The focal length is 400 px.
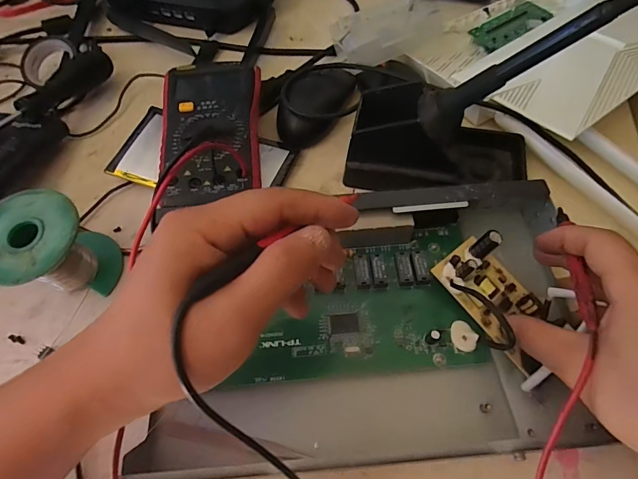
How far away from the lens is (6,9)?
0.49 m

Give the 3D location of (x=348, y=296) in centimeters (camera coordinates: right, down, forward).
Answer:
(2.2, 4.2, 29.4)

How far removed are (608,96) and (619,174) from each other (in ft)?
0.22

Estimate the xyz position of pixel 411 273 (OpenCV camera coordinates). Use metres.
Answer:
(0.067, 0.025, 0.293)

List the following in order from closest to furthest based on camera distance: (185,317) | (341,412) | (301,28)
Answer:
(185,317)
(341,412)
(301,28)

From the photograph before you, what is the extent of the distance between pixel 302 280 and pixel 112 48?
1.374ft

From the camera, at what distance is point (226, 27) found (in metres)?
0.46

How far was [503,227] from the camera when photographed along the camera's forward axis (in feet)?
1.11

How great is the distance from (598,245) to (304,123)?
25.0 centimetres

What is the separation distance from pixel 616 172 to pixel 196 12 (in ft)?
1.53

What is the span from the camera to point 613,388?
18.8 centimetres

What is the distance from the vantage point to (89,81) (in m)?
0.42

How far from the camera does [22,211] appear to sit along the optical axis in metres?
0.27

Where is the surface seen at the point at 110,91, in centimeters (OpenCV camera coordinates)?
(-21.3, -15.1, 41.0)

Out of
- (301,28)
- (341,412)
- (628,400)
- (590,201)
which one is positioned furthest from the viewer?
(301,28)

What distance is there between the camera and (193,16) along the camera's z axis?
1.530 ft

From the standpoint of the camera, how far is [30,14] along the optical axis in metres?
0.49

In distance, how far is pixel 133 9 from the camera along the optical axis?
45.2 cm

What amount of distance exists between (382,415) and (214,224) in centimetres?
19.4

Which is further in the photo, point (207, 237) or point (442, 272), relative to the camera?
point (442, 272)

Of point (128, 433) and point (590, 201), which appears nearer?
point (128, 433)

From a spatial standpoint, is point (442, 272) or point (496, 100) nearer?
point (442, 272)

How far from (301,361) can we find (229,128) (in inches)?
7.83
